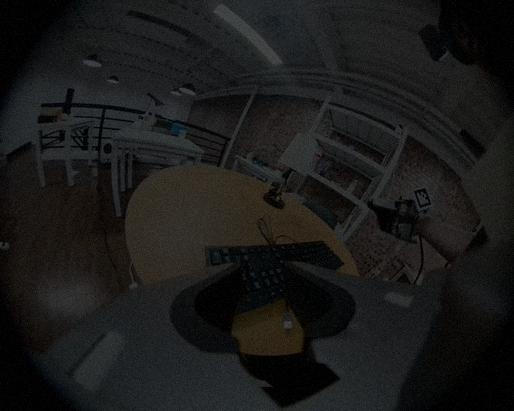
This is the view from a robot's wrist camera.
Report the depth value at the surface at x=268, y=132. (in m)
2.46 m

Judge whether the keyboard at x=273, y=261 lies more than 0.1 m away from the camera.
yes

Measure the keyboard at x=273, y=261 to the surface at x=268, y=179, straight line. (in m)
1.43 m

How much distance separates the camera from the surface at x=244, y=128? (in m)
2.87 m

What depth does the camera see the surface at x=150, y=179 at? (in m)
0.35 m

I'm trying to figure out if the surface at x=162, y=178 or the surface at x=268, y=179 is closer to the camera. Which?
the surface at x=162, y=178

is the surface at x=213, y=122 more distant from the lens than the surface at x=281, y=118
yes

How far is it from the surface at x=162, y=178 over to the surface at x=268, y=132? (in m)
2.61 m

